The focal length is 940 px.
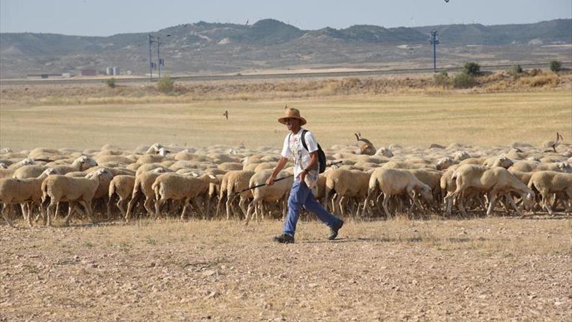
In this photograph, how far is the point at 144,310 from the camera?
9.05 m

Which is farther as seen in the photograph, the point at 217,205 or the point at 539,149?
the point at 539,149

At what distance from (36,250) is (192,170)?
5.39m

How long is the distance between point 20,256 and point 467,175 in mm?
7814

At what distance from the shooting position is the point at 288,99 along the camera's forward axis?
64.0m

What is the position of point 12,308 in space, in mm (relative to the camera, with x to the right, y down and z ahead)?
(-2651, 1425, 9125)

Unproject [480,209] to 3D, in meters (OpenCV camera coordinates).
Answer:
(3.52, 0.88, 17.03)

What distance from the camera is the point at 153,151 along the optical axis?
23.7 metres

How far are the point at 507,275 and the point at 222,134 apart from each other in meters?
30.7

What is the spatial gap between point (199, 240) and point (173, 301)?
3.51 meters

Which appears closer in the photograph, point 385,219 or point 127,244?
point 127,244

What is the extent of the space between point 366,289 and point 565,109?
116ft

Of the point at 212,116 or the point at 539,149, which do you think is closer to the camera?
the point at 539,149

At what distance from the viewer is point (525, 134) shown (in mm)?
35906

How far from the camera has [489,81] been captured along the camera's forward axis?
6856cm

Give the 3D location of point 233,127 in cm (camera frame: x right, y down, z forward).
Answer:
(-249, -159, 4419)

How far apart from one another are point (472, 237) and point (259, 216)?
3849 millimetres

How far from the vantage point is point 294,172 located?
40.5 feet

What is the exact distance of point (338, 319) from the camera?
28.3 feet

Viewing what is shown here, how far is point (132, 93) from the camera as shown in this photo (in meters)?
79.0

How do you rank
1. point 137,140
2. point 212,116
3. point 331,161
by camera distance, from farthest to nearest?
point 212,116
point 137,140
point 331,161

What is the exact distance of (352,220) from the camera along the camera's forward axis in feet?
49.6

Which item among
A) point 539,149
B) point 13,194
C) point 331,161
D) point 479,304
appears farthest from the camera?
point 539,149
